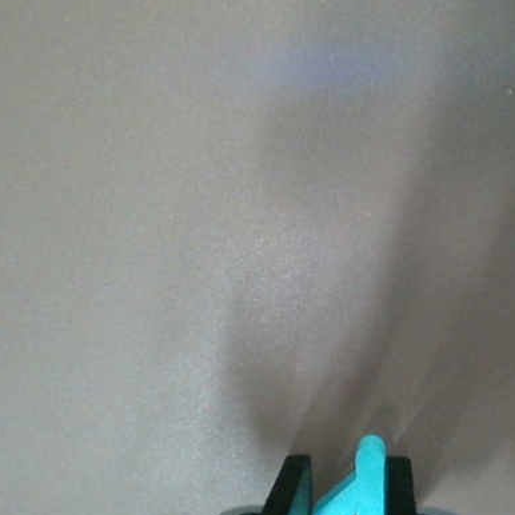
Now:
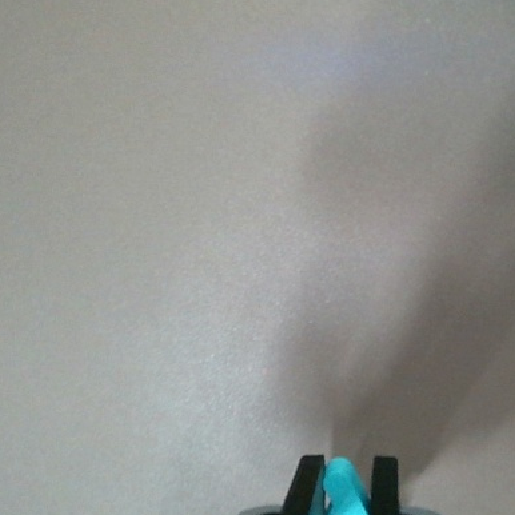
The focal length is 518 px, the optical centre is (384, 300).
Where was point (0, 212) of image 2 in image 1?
out of view
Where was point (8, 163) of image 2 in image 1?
out of view
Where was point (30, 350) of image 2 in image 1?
out of view
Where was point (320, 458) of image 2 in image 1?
on the gripper
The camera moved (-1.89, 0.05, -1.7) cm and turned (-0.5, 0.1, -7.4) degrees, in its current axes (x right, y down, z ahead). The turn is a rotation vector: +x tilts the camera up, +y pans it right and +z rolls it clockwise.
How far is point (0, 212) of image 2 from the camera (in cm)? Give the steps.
Same point in image 1: out of view, so can't triangulate
Depth by eye ≈ 16.9 cm
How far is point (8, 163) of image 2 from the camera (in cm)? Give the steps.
Same point in image 1: out of view, so can't triangulate
Depth by eye ≈ 16.6 cm
